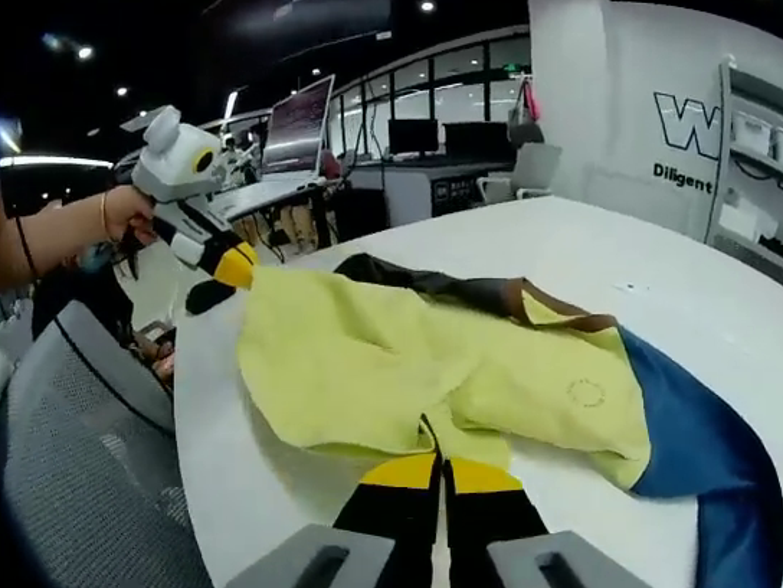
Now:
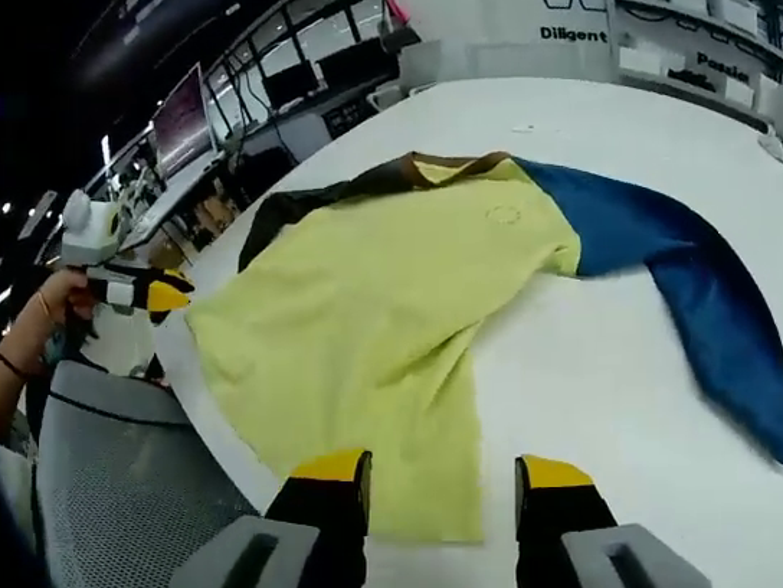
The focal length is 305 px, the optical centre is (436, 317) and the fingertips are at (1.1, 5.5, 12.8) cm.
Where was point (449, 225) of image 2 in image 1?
[529, 385]
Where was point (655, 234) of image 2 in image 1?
[720, 462]
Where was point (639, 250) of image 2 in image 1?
[699, 483]
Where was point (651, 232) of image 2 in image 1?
[716, 460]
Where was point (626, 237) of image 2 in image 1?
[693, 462]
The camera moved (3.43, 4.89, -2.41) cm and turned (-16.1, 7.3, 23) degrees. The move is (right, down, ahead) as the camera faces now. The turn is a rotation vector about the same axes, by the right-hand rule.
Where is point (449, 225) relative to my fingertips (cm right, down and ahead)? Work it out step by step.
In image 1: (529, 385)
Lens distortion: too large to triangulate
Estimated depth ≈ 28.2 cm
Right of the camera ≈ 1.3 cm
Down from the camera ≈ -8.8 cm
Offset = (right, down, depth) − fingertips = (1.3, -8.8, 28.2) − (1.1, 5.5, 12.8) = (0.2, -14.3, 15.4) cm
Would the fingertips close on that exact spot? no
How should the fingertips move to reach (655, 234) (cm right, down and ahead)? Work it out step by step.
In image 1: (720, 462)
Lens distortion: too large to triangulate
Estimated depth ≈ 20.8 cm
Right of the camera ≈ 19.1 cm
Down from the camera ≈ -7.3 cm
Offset = (right, down, depth) − fingertips = (19.1, -7.3, 20.8) − (1.1, 5.5, 12.8) = (18.0, -12.8, 8.0) cm
Would the fingertips close on that exact spot? no
